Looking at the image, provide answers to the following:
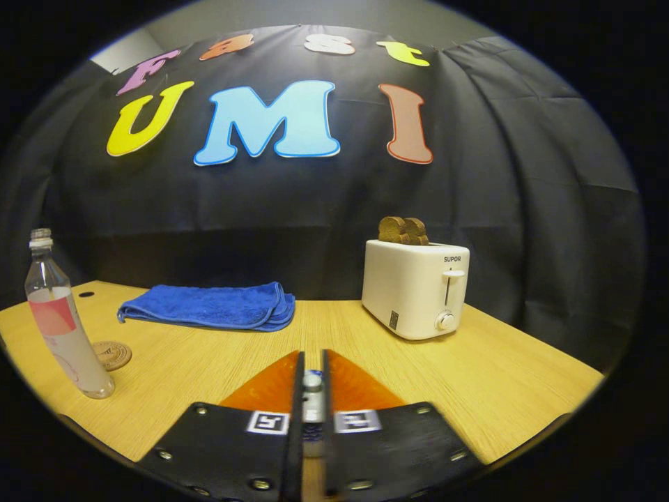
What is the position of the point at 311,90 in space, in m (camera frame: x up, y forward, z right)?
(0.486, 0.448, -0.046)

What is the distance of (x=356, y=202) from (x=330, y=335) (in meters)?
0.324

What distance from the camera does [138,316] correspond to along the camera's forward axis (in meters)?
0.283

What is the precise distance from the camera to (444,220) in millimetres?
547

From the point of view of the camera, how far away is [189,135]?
0.397 m

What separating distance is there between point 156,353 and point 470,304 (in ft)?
2.432

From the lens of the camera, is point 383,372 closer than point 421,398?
No

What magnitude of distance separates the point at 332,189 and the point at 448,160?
374mm

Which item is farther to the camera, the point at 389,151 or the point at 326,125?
the point at 389,151

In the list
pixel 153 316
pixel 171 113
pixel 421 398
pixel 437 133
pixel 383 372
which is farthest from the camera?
pixel 437 133

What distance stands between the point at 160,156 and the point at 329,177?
43.8 centimetres

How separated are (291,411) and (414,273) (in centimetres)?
26.6

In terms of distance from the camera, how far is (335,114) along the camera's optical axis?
1.516 feet

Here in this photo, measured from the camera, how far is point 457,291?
0.299 meters

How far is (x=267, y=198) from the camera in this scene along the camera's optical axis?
0.452 meters

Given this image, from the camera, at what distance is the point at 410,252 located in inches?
12.09

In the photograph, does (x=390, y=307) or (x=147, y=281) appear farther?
(x=147, y=281)

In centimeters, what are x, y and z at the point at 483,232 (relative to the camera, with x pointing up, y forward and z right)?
(6.2, 53.6, 43.0)

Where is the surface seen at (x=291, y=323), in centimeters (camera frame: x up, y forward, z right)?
(-15.0, 37.7, -7.5)

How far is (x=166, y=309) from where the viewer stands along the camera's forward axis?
311mm

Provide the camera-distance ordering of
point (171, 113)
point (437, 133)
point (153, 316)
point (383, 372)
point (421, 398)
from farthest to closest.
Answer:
point (437, 133)
point (171, 113)
point (153, 316)
point (383, 372)
point (421, 398)

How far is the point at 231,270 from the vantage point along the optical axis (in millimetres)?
469

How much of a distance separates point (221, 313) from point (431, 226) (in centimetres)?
52.9
